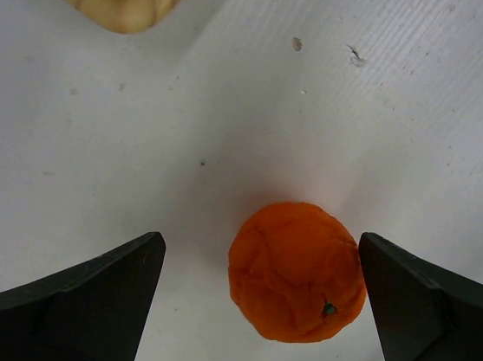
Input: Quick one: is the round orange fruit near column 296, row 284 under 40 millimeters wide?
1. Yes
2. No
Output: 2
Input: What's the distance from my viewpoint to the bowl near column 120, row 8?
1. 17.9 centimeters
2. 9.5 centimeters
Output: 2
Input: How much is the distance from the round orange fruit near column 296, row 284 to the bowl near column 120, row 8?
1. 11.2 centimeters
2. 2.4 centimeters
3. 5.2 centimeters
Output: 1
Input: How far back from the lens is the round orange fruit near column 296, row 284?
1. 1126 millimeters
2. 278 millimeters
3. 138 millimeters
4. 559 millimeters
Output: 3
